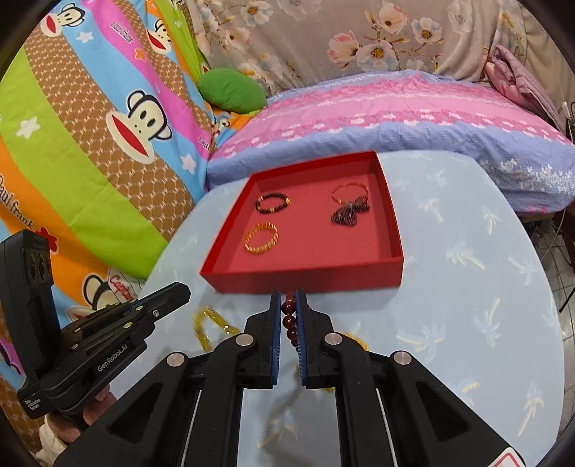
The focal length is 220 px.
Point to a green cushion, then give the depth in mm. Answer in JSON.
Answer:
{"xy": [230, 89], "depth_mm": 795}

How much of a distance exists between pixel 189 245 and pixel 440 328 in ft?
1.41

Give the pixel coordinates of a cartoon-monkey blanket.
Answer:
(107, 125)

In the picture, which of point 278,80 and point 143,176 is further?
point 278,80

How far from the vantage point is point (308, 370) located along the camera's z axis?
0.202 feet

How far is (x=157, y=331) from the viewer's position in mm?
288

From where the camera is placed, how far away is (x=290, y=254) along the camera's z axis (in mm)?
306

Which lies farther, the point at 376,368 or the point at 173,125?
the point at 173,125

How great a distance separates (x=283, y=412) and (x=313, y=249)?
0.21 metres

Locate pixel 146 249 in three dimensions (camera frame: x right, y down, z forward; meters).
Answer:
(-0.311, 0.016, 0.415)

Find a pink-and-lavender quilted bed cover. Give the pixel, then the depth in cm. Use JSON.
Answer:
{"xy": [377, 107], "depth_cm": 53.3}

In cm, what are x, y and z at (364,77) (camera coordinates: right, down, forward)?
(38.0, -82.5, 84.2)

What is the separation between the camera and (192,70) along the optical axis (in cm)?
74.4

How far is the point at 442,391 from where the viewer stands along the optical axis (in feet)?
0.14

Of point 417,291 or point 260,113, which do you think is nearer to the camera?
point 417,291

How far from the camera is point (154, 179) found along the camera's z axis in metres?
0.44

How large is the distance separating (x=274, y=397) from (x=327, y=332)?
0.527 ft

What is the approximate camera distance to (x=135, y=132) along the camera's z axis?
1.320 feet

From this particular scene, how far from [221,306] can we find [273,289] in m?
0.08

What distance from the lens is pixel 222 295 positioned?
0.977 ft
